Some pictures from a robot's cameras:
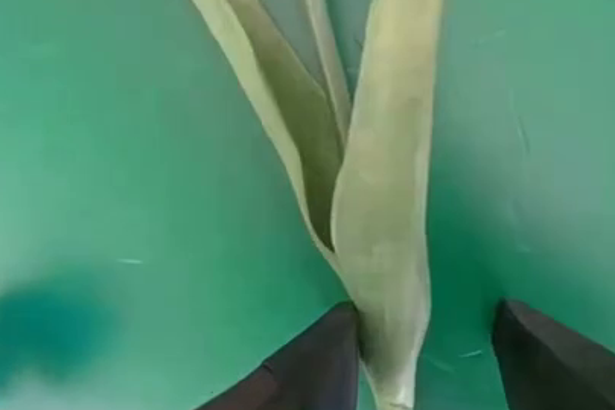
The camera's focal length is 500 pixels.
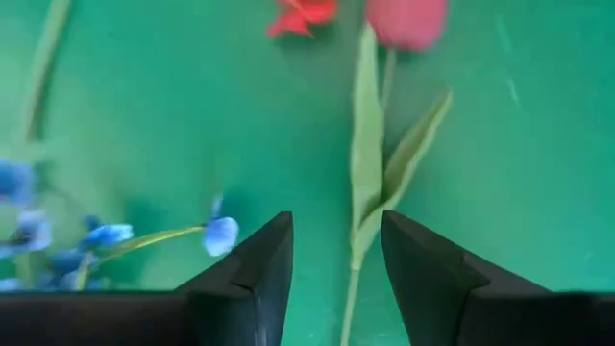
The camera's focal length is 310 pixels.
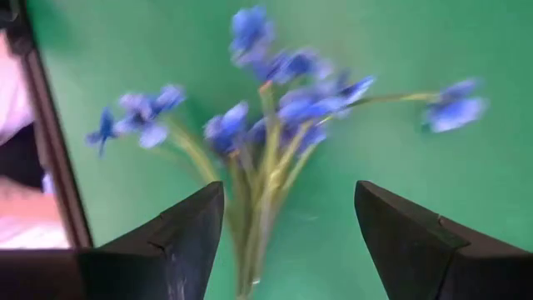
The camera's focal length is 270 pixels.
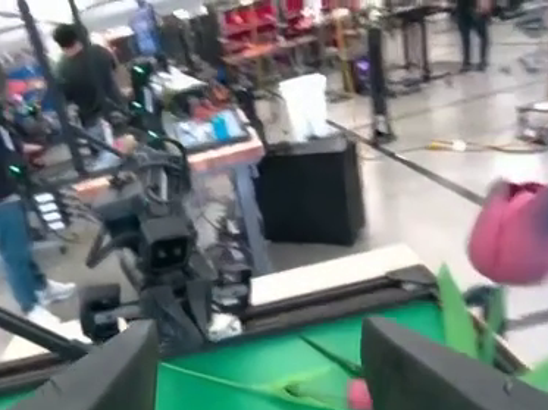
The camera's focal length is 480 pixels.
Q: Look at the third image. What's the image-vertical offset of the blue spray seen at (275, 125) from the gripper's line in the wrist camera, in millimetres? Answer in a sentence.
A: In the gripper's frame, the blue spray seen at (275, 125) sits relative to its pointing line, up or down, at 3 mm up.
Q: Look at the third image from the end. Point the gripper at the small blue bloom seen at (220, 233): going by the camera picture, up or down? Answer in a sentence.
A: Going by the hand-eye camera, the hand must shift toward the small blue bloom seen at (220, 233) down.
